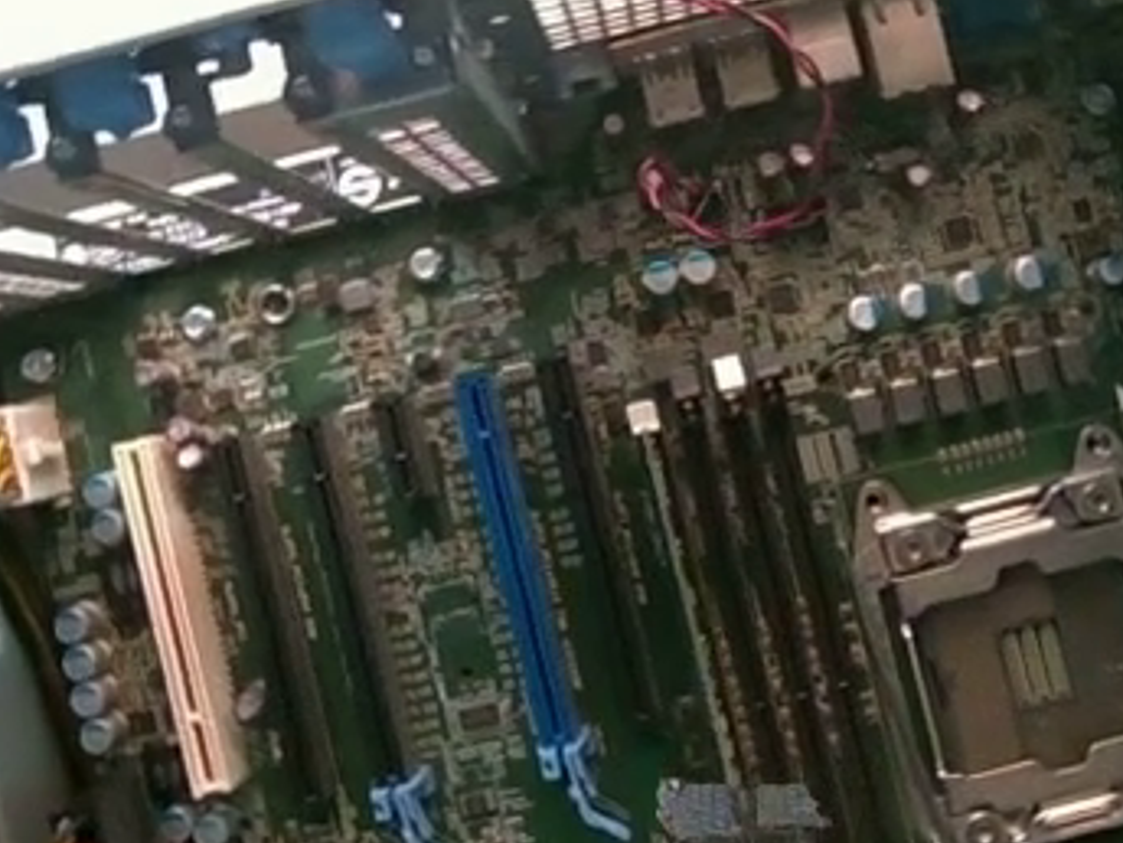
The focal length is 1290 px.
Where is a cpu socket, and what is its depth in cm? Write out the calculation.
Position in the image: (1049, 697)
Edge pixels: (999, 494), (1085, 836)
Apparent size = √((1085 − 999)² + (836 − 494)²) = 353 px
Actual size ≈ 8.4 cm
Depth = focal length × actual size ÷ apparent size = 1290 × 8.4 ÷ 353 = 30.7 cm
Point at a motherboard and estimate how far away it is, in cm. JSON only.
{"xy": [504, 524], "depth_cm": 30.7}
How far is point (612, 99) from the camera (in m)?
0.31
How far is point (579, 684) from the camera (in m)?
0.32
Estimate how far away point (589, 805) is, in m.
0.30
